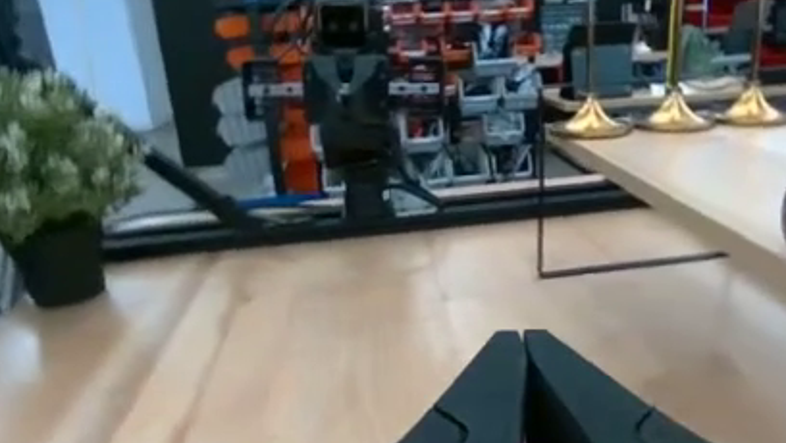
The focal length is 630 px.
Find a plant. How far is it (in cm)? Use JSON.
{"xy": [24, 160], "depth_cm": 52.1}
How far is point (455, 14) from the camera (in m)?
2.393
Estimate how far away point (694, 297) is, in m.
0.554
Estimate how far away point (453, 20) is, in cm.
240.3
